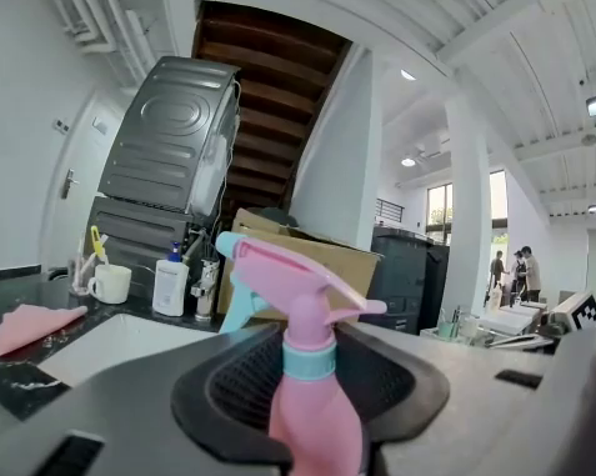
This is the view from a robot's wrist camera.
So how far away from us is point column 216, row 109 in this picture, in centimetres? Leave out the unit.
77.5
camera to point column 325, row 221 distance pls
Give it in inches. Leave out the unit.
54.0
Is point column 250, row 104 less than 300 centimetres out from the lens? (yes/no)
yes
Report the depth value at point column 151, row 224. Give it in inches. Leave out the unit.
28.0
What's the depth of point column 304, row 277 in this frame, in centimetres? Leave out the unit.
9.5
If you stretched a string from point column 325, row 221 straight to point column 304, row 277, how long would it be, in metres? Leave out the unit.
1.299
